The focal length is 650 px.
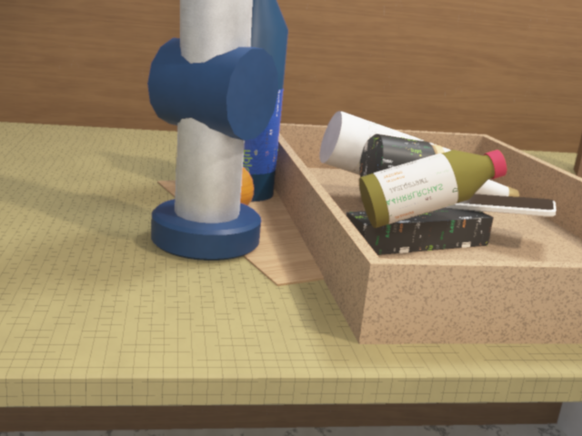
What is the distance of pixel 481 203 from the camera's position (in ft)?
2.709

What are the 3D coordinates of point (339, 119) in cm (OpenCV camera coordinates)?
(6.7, -13.6, 90.1)

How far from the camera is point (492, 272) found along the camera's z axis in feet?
1.839

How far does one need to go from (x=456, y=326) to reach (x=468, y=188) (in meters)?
0.189

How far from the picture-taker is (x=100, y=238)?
2.396ft

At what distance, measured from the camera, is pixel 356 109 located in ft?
4.489

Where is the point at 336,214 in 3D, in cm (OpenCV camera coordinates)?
(4.5, -0.3, 65.1)

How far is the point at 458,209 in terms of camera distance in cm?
82.4

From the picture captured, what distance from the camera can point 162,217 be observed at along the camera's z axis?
705 mm

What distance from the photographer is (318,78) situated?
52.47 inches

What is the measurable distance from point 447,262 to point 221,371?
0.212 meters

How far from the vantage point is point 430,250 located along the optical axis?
78.7cm

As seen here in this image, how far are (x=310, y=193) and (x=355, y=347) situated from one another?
24.4 centimetres

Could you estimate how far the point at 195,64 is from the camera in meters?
0.650

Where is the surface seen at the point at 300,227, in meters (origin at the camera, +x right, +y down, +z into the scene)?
(0.012, 0.012, 0.798)

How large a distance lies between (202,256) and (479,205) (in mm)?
356

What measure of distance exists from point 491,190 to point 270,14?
1.349ft
